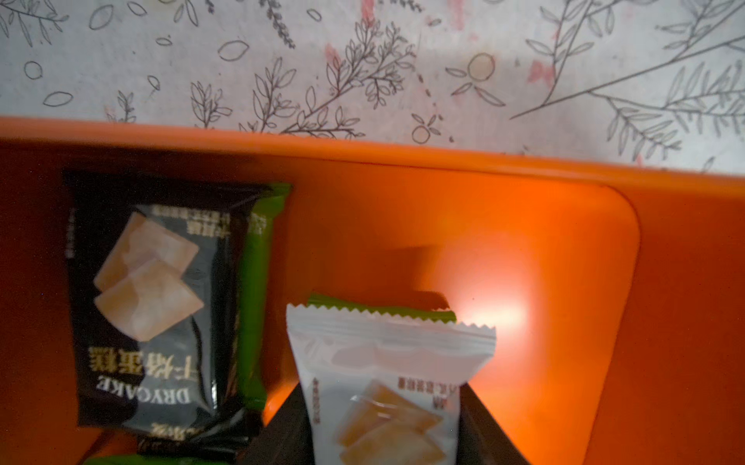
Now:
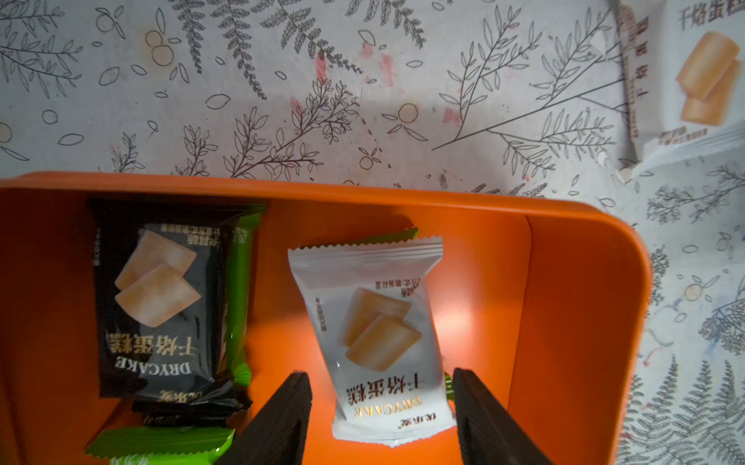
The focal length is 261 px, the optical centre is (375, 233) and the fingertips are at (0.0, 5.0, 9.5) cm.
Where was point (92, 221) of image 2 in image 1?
[66, 197]
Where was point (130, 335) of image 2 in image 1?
[114, 350]
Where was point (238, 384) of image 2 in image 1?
[250, 410]
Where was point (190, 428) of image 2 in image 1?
[191, 461]
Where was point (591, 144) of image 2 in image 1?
[738, 113]
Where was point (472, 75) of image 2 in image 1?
[575, 13]
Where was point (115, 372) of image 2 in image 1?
[96, 395]
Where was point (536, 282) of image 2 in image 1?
[636, 314]
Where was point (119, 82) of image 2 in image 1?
[113, 25]
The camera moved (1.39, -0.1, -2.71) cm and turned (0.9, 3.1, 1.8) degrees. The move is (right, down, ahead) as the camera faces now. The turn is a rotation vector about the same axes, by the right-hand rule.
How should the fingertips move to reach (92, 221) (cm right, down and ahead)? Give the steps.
Same point in image 1: (66, 197)
Lens distortion: small
Without the rotation = (66, 197) rotated by (-0.9, -3.1, -1.8) degrees = (29, 209)
Shift in x = 29 − 92 = -63 px
Pixels from centre = 29 − 375 = -346 px
Depth = (focal length × move right − pixels from centre × move ahead) ÷ shift = (261 × 1.39 − (-346) × (-2.71)) ÷ (-63) = (362.79 − 937.66) ÷ (-63) = -574.87 ÷ (-63) = 9.1 cm
Right of the camera = (x − centre x) × depth ÷ focal length = (92 − 375) × 9.1 ÷ 261 = -9.9 cm
Down from the camera = (y − centre y) × depth ÷ focal length = (221 − 233) × 9.1 ÷ 261 = -0.4 cm
Offset = (right, down, depth) − fingertips = (-9.9, -0.4, 9.1) − (0.0, 5.0, 9.5) = (-9.9, -5.4, -0.4) cm
Between the fingers? no
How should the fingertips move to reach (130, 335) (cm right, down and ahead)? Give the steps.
Same point in image 1: (114, 350)
Lens distortion: small
Without the rotation = (114, 350) rotated by (-0.9, -3.1, -1.8) degrees = (86, 371)
Shift in x = 86 − 130 = -44 px
Pixels from centre = 86 − 375 = -289 px
Depth = (focal length × move right − pixels from centre × move ahead) ÷ shift = (261 × 1.39 − (-289) × (-2.71)) ÷ (-44) = (362.79 − 783.19) ÷ (-44) = -420.4 ÷ (-44) = 9.6 cm
Right of the camera ≈ -9.0 cm
Down from the camera ≈ 3.5 cm
Offset = (right, down, depth) − fingertips = (-9.0, 3.5, 9.6) − (0.0, 5.0, 9.5) = (-9.0, -1.5, 0.1) cm
Between the fingers? no
